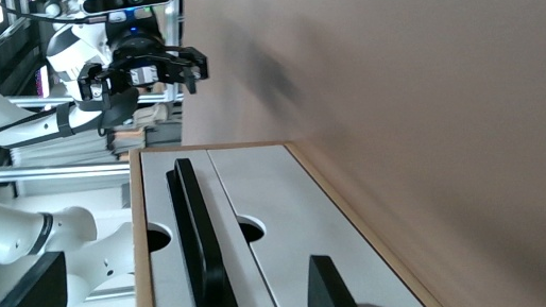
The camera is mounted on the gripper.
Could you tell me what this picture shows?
A close view of white panels with wood-toned edges and black bar-like parts beside a brown surface, with white and black robot arms in view.

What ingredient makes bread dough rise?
Yeast

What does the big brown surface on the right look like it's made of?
Wood or a wood-like laminate

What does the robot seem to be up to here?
Possibly working with a cabinet or drawers

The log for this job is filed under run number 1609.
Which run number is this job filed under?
1609

How far in front of the tool tip does the handle at pixel column 201, row 244 sit along the gripper's axis, ignoring sideways offset, in metres? Tell me briefly.
The handle at pixel column 201, row 244: 0.109 m.

